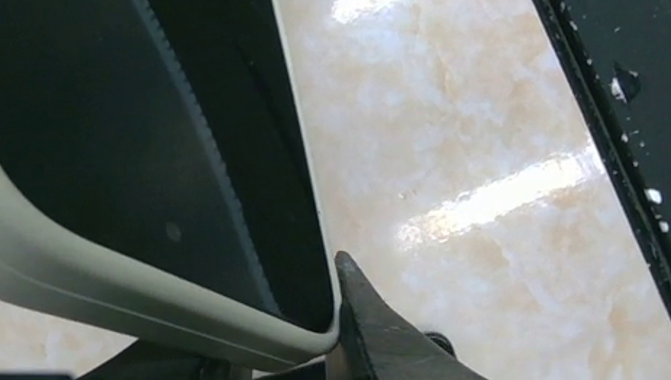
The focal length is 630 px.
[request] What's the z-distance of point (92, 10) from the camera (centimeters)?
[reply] Approx. 8.9 cm
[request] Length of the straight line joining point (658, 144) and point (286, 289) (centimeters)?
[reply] Approx. 32.9 cm
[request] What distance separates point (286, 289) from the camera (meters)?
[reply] Approx. 0.106 m
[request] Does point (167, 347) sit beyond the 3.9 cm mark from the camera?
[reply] Yes
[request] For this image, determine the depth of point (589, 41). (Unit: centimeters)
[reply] Approx. 37.5 cm
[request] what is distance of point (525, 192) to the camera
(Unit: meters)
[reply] Approx. 0.375 m
